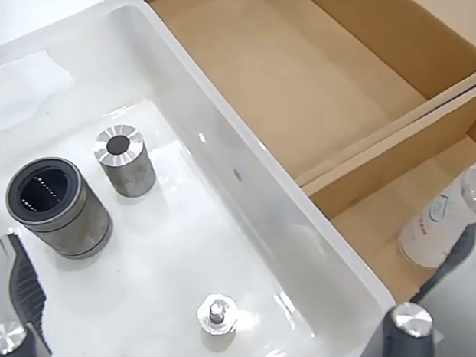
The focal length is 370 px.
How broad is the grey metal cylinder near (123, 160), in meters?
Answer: 0.035 meters
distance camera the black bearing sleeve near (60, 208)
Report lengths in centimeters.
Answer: 23.2 centimeters
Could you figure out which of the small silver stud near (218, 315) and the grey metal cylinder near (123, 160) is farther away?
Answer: the grey metal cylinder
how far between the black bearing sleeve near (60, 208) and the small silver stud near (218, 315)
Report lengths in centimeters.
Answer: 12.0 centimeters
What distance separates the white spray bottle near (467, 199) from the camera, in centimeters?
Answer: 19.5 centimeters
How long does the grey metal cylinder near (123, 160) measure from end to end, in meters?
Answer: 0.060 meters
